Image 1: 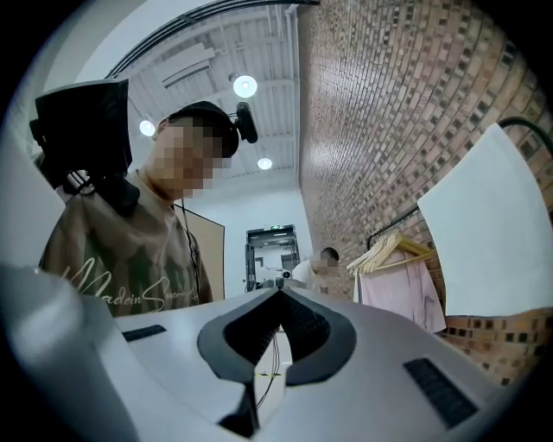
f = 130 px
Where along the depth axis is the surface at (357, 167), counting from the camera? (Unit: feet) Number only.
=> 4.1
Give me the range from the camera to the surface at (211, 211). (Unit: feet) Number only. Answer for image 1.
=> 18.0
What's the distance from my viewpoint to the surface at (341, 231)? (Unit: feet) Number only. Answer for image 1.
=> 6.4
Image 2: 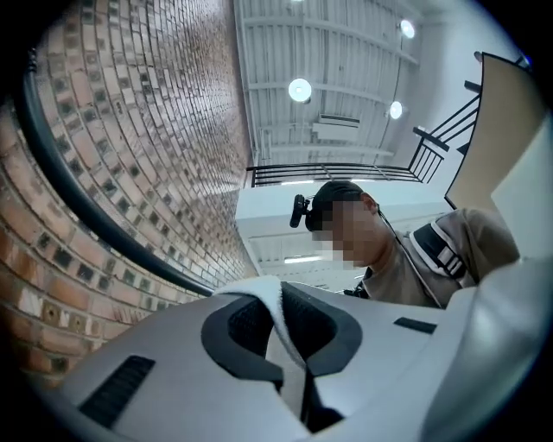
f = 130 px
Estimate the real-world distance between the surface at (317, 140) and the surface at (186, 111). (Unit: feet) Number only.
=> 14.9
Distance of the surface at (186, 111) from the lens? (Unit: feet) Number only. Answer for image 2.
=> 1.8
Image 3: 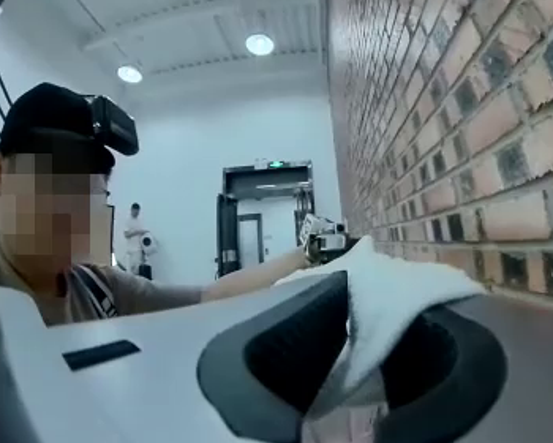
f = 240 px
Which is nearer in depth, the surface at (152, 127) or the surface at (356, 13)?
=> surface at (356, 13)
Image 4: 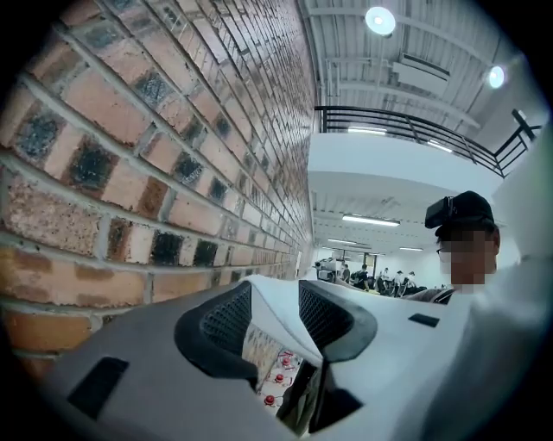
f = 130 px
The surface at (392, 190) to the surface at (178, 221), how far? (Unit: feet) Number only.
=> 6.3
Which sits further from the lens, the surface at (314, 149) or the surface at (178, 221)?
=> surface at (314, 149)
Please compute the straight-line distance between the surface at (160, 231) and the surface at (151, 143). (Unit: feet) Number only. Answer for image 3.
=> 6.8
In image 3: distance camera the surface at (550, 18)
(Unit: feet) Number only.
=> 0.2
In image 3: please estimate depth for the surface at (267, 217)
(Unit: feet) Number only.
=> 16.8
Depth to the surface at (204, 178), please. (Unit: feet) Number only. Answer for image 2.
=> 2.8
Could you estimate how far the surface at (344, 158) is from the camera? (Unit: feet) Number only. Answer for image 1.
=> 4.9
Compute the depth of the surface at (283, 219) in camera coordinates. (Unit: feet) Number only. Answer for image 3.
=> 16.6
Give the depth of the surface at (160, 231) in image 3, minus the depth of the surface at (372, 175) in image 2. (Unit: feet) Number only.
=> 9.1
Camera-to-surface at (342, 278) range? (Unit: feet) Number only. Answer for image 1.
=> 6.7
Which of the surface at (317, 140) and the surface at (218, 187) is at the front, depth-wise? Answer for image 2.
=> surface at (218, 187)
